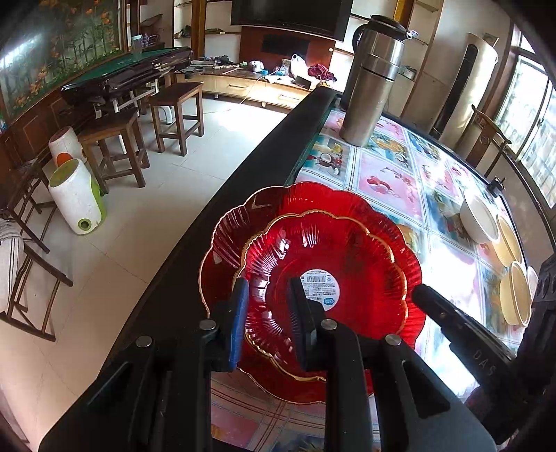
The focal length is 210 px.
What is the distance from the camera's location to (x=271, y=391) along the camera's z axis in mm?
107

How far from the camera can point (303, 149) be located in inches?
12.94

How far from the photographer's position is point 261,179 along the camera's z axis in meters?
0.273

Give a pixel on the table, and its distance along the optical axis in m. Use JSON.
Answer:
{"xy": [389, 181], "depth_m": 0.320}

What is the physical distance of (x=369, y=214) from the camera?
209 mm

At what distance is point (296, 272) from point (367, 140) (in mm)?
327

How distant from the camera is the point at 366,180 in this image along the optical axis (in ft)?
1.016

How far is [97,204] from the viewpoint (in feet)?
3.111

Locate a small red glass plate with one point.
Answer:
(334, 264)

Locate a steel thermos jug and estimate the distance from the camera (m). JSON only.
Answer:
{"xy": [372, 83], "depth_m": 0.268}

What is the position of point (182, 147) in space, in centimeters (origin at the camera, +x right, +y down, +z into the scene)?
(-59.6, -57.0, 135.4)

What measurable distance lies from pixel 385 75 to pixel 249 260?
359 mm

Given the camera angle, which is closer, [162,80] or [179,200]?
[179,200]

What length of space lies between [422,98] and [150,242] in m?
2.631

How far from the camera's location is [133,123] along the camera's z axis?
3.269ft

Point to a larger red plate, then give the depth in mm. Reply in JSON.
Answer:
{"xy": [236, 223], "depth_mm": 181}

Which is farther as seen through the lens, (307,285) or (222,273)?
(307,285)

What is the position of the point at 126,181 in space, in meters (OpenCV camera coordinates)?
(-0.959, -0.317, 1.213)

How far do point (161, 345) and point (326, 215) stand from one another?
0.180 metres

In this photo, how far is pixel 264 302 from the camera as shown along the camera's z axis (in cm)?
16.8
